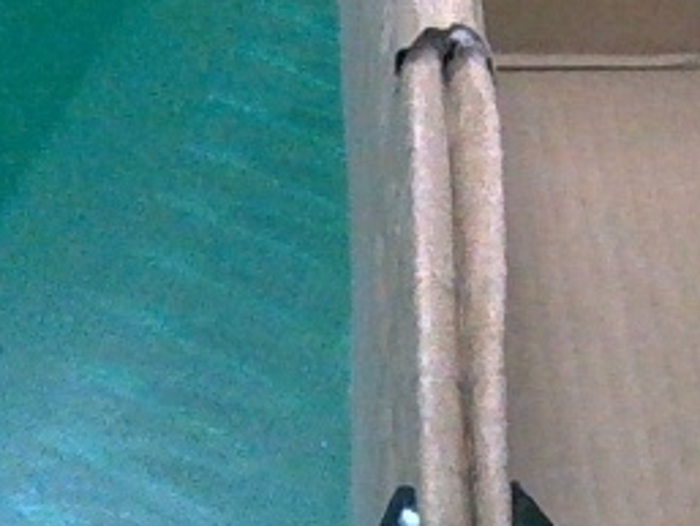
How far does the camera sit from the surface at [625, 194], in mm? Just the number.

308

please estimate depth for the surface at [317, 361]
(in mm) Just the number.

303

Could you work out the distance between the surface at [156, 331] and the surface at [546, 312], in mm? Just the number.

107

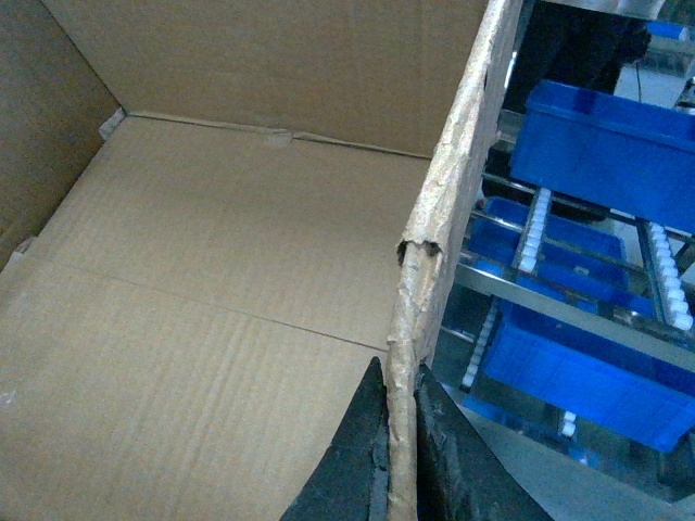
How far does the camera sit from the surface at [151, 444], in mm? Just the number.

245

please estimate depth for the surface at [207, 407]
(in mm) Just the number.

252

Could you work out the distance between the surface at [207, 407] and the surface at [234, 308], in mm? Just the number.

62

